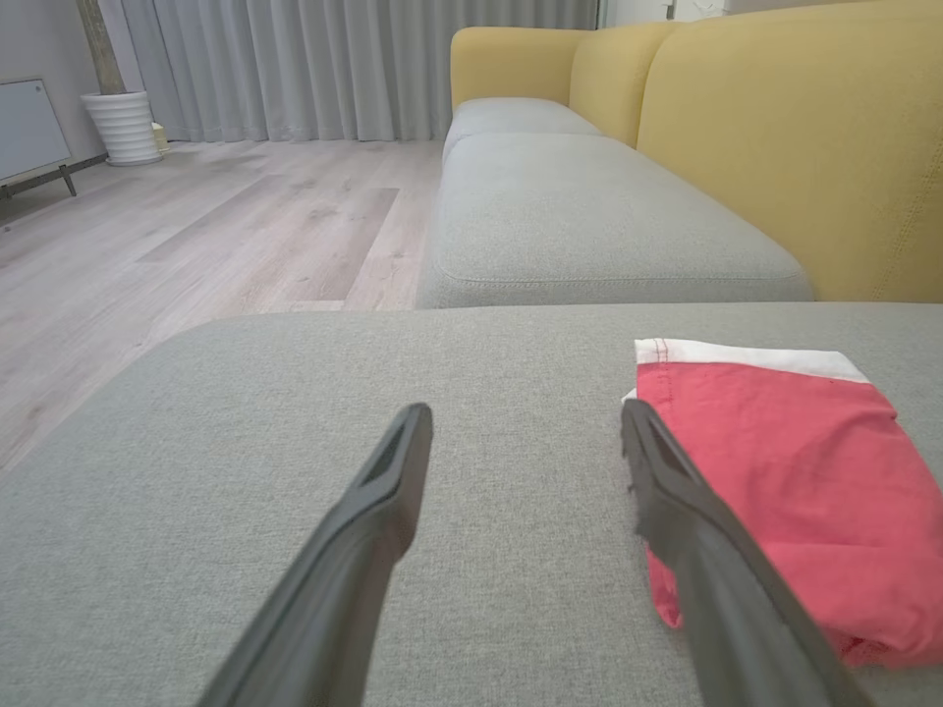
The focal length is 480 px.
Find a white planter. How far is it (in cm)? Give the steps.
Pixel: (119, 111)
Edges: (100, 133), (151, 121)
Span in the image = sqrt((151 - 100)^2 + (133 - 121)^2) = 52 px
Physical span ≈ 28.2 cm
Distance from the camera = focal length * physical span / span in the image = 480 * 28.2 / 52 = 260.3 cm
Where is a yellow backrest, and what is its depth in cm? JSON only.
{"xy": [905, 129], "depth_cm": 56.6}
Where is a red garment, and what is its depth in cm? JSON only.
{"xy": [792, 438], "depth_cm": 23.2}
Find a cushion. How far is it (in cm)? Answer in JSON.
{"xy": [569, 224], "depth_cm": 71.2}
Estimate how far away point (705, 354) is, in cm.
27.0
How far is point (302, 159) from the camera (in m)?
2.832
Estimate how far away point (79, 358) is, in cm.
103.4
